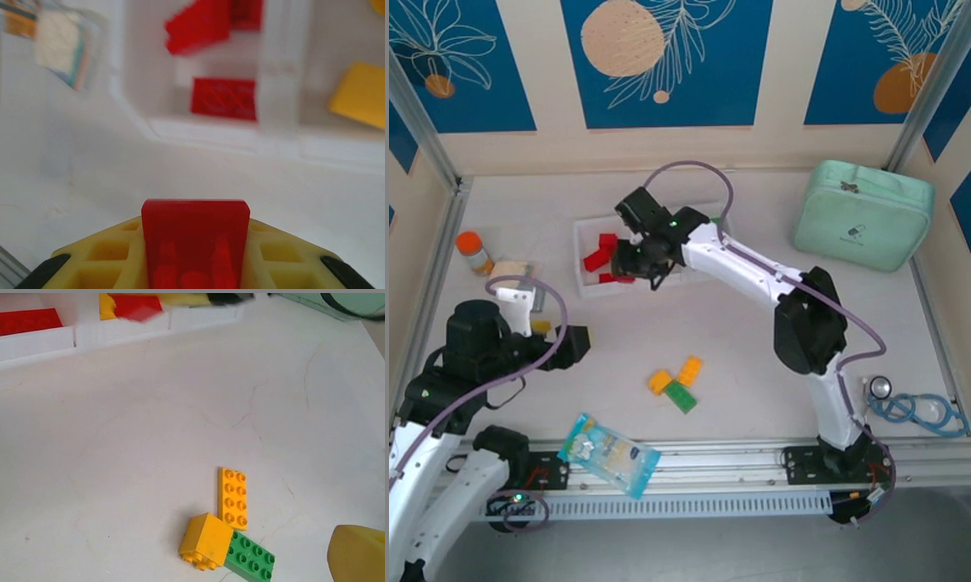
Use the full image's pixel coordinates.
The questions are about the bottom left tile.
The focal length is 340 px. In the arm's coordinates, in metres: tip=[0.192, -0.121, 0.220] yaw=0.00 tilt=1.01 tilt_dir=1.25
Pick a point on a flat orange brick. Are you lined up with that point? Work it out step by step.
Flat orange brick: pixel (234, 497)
Spot straight below the gripper: (38, 578)
Gap right in the picture ≈ 0.191 m
Gap up in the picture ≈ 0.081 m
Picture right, in the arm's axes = (cos(yaw), sin(yaw)) = (cos(0.00), sin(0.00)) = (1.000, 0.000)
Picture up, in the arm's axes = (-sin(yaw), cos(yaw)) = (0.000, 1.000)
Move = gap right · picture right + gap up · picture up = 0.191 · (1.000, 0.000) + 0.081 · (0.000, 1.000) = (0.191, 0.081) m
Goal = tip + move = (0.192, -0.121) + (0.191, 0.081) = (0.383, -0.040) m
Distance to move = √(0.191² + 0.081²) = 0.207 m
Lined up (within 0.02 m)? 0.207 ≥ 0.02, so no
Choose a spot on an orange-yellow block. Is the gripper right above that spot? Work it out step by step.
Orange-yellow block: pixel (206, 539)
Spot straight below the gripper: (38, 578)
Gap right in the picture ≈ 0.137 m
Gap up in the picture ≈ 0.032 m
Picture right, in the arm's axes = (cos(yaw), sin(yaw)) = (cos(0.00), sin(0.00)) = (1.000, 0.000)
Picture up, in the arm's axes = (-sin(yaw), cos(yaw)) = (0.000, 1.000)
Move = gap right · picture right + gap up · picture up = 0.137 · (1.000, 0.000) + 0.032 · (0.000, 1.000) = (0.137, 0.032) m
Goal = tip + move = (0.192, -0.121) + (0.137, 0.032) = (0.329, -0.089) m
Distance to move = √(0.137² + 0.032²) = 0.141 m
Lined up (within 0.02 m)? 0.141 ≥ 0.02, so no
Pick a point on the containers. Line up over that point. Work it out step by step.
Containers: pixel (22, 349)
Spot straight below the gripper: (38, 578)
Gap right in the picture ≈ -0.046 m
Gap up in the picture ≈ 0.179 m
Picture right, in the arm's axes = (cos(yaw), sin(yaw)) = (cos(0.00), sin(0.00)) = (1.000, 0.000)
Picture up, in the arm's axes = (-sin(yaw), cos(yaw)) = (0.000, 1.000)
Move = gap right · picture right + gap up · picture up = -0.046 · (1.000, 0.000) + 0.179 · (0.000, 1.000) = (-0.046, 0.179) m
Goal = tip + move = (0.192, -0.121) + (-0.046, 0.179) = (0.146, 0.058) m
Distance to move = √((-0.046)² + 0.179²) = 0.185 m
Lined up before the move (within 0.02 m)? 0.185 ≥ 0.02, so no
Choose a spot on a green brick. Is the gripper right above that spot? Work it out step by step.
Green brick: pixel (250, 559)
Spot straight below the gripper: (38, 578)
Gap right in the picture ≈ 0.196 m
Gap up in the picture ≈ 0.018 m
Picture right, in the arm's axes = (cos(yaw), sin(yaw)) = (cos(0.00), sin(0.00)) = (1.000, 0.000)
Picture up, in the arm's axes = (-sin(yaw), cos(yaw)) = (0.000, 1.000)
Move = gap right · picture right + gap up · picture up = 0.196 · (1.000, 0.000) + 0.018 · (0.000, 1.000) = (0.196, 0.018) m
Goal = tip + move = (0.192, -0.121) + (0.196, 0.018) = (0.388, -0.103) m
Distance to move = √(0.196² + 0.018²) = 0.197 m
Lined up (within 0.02 m)? 0.197 ≥ 0.02, so no
